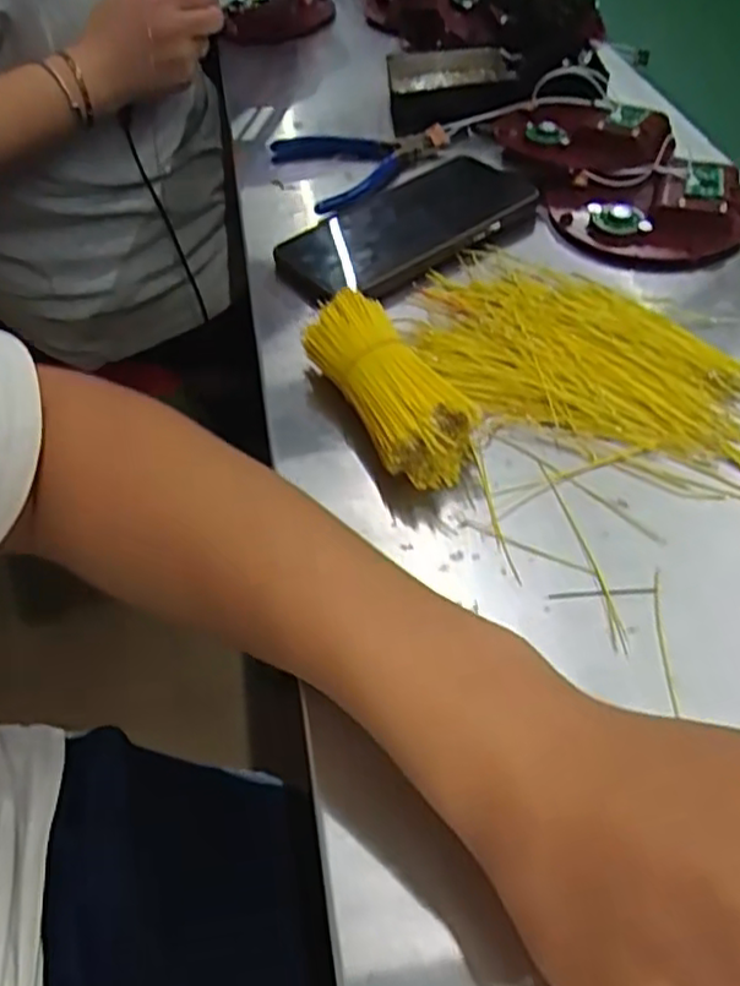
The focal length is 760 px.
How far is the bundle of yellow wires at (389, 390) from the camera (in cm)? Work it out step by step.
Opposite edges: (316, 314), (463, 472)
Physical size ≈ 10.4 cm
Size in the image = √((463 - 316)² + (472 - 314)²) = 216 px
Depth = focal length × physical size / size in the image = 760 × 10.4 / 216 = 36.6 cm
